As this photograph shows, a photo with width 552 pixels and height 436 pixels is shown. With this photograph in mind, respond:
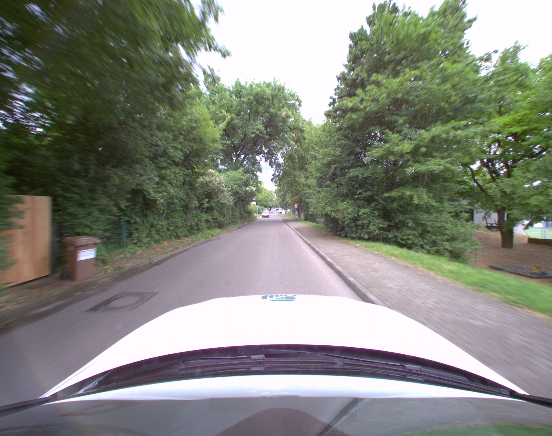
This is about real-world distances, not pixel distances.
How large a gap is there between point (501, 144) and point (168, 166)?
23.7 m

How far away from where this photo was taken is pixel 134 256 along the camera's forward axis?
280 inches

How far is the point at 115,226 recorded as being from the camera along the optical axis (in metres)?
7.16

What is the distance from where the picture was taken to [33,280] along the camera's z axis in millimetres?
4666

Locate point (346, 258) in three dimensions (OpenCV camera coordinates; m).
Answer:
(2.22, 1.24, 6.86)

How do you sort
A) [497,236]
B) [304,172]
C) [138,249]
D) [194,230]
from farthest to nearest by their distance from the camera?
[304,172] → [497,236] → [194,230] → [138,249]

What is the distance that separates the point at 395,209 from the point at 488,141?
4059 millimetres

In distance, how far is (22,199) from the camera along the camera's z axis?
156 inches

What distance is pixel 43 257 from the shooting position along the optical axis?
4.76 m

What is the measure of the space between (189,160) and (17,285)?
7.66m

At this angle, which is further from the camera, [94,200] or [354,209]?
[354,209]

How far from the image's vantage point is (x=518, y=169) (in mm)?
11889

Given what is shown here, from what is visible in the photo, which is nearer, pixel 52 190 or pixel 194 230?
pixel 52 190

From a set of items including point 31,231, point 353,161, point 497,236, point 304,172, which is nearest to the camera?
point 31,231

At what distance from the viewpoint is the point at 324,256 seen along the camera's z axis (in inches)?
283

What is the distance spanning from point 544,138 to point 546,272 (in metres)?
7.06

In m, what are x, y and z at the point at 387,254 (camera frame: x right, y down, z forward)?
(3.72, 1.20, 7.22)

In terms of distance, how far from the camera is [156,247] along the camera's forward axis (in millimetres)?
8347

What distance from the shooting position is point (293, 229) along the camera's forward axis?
19.2 meters

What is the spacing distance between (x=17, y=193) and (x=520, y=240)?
3110 cm

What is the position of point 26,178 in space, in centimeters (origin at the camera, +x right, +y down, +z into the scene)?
(-563, -88, 491)

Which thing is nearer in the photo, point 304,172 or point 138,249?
point 138,249

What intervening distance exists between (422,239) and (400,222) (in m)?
1.24
